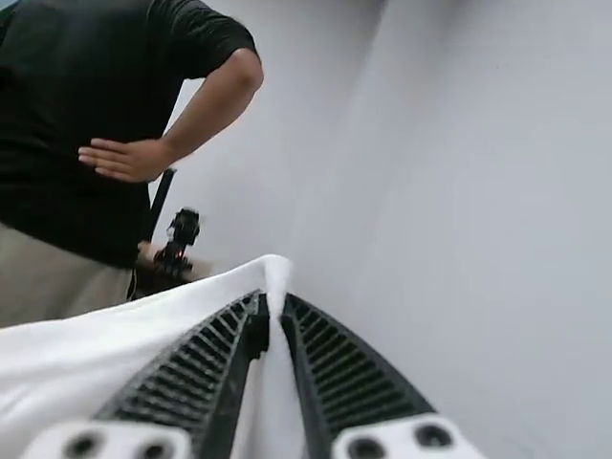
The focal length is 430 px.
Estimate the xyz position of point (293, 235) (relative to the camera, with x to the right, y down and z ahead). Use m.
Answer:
(-0.031, 0.052, 1.842)

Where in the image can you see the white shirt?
(115, 336)

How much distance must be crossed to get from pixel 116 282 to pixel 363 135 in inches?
44.61

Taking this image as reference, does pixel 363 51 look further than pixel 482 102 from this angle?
Yes

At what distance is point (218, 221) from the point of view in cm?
171.4

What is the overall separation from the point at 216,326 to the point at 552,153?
1.01m

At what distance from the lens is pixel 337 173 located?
1723 mm

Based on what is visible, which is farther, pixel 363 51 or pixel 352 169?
pixel 363 51

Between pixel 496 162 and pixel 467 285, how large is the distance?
0.31m

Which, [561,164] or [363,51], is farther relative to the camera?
[363,51]

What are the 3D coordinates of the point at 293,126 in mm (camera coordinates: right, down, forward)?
(-30, -400, 1791)

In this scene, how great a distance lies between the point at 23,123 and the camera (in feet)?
2.30

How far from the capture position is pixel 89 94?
716 mm

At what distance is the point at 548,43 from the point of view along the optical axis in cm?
105.3

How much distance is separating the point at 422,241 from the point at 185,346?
3.782ft

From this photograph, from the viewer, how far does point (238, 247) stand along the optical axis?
68.27 inches

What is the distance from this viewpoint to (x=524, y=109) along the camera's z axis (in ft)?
3.44

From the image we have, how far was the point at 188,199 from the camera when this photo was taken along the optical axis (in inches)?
66.28
